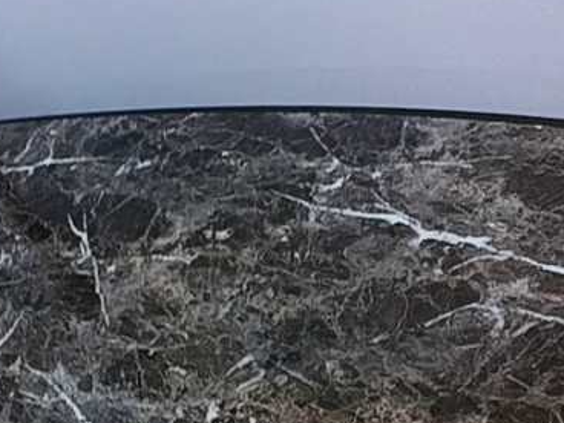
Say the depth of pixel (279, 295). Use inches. 15.7 inches, roughly.
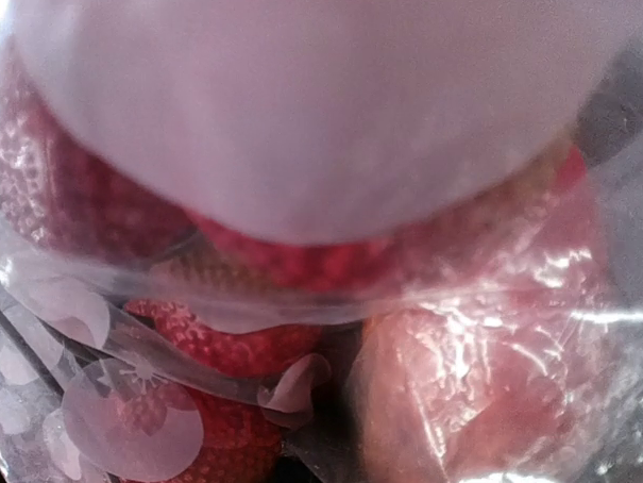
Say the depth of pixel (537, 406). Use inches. 2.8 inches, roughly.
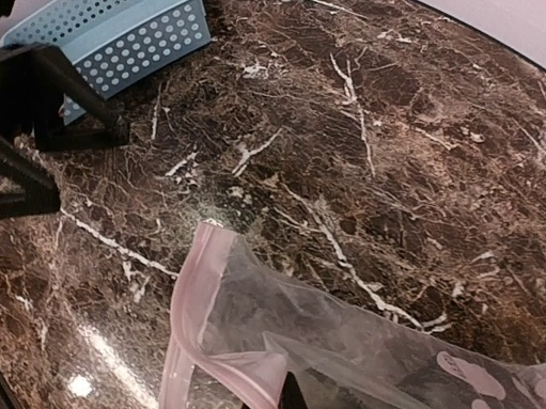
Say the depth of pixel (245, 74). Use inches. 16.2 inches, roughly.
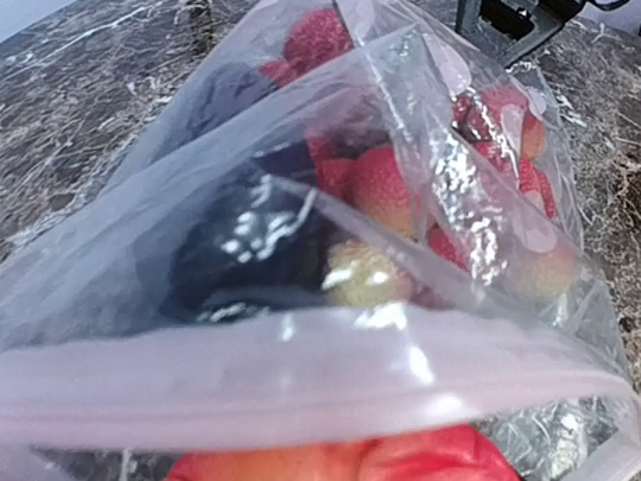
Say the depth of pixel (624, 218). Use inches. 9.3 inches, roughly.
